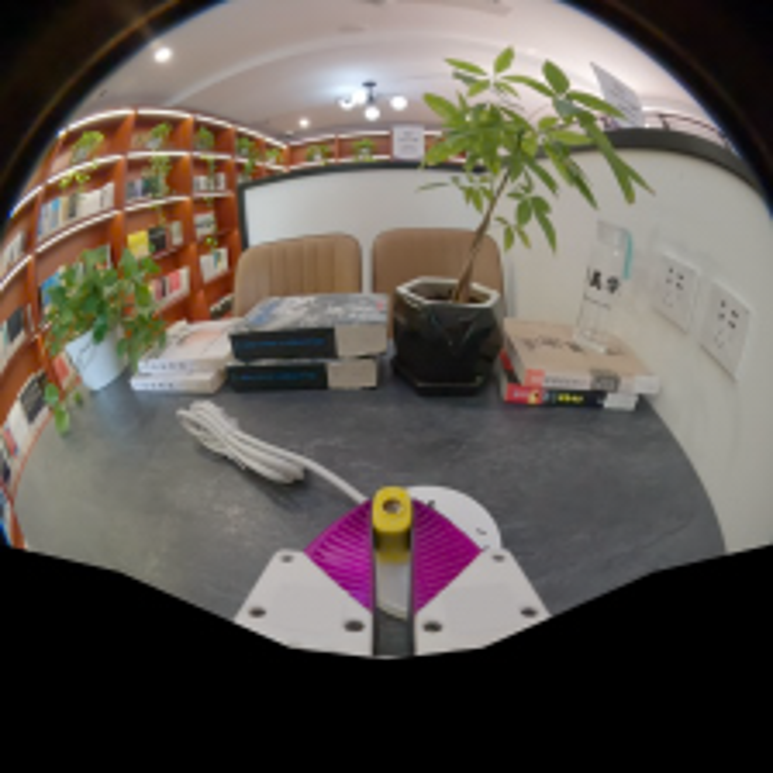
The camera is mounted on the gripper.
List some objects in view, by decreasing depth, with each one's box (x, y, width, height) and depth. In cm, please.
1. green potted plant: [304, 145, 27, 21]; 345.2 cm
2. green potted plant: [352, 138, 24, 24]; 342.4 cm
3. brown chair: [373, 228, 131, 69]; 83.2 cm
4. brown chair: [235, 235, 127, 82]; 81.3 cm
5. thick book: [138, 321, 97, 52]; 41.1 cm
6. thick book: [131, 369, 93, 24]; 38.6 cm
7. thick book: [228, 359, 152, 34]; 37.0 cm
8. thick book: [504, 317, 155, 76]; 34.7 cm
9. thick book: [231, 293, 155, 69]; 34.2 cm
10. thick book: [497, 352, 141, 59]; 33.4 cm
11. black plant pot: [393, 276, 111, 121]; 31.6 cm
12. clear plastic bottle: [573, 221, 59, 131]; 28.8 cm
13. white coiled cable: [176, 400, 190, 104]; 26.4 cm
14. white round device: [376, 487, 124, 131]; 19.4 cm

